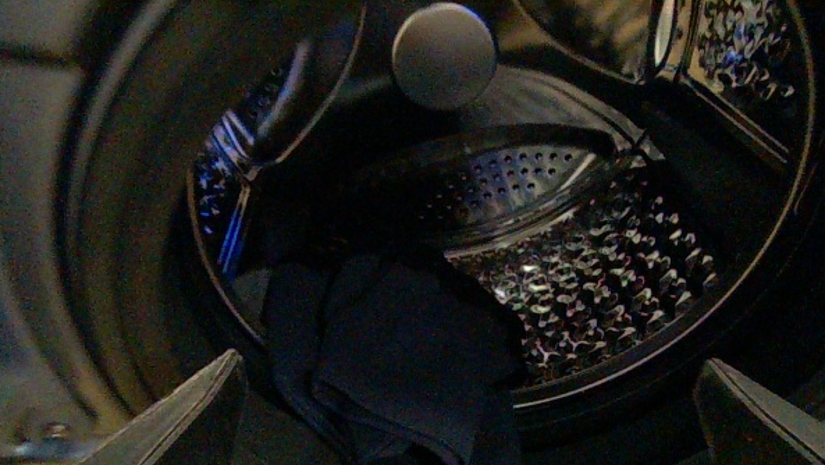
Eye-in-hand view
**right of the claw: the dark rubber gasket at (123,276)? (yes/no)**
No

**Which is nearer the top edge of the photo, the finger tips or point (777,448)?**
The finger tips

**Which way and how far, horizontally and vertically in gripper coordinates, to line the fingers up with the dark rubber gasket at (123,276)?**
11.5 cm to the left and 3.4 cm down

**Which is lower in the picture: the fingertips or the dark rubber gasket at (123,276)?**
The fingertips

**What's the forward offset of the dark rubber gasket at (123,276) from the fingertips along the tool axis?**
9.3 cm

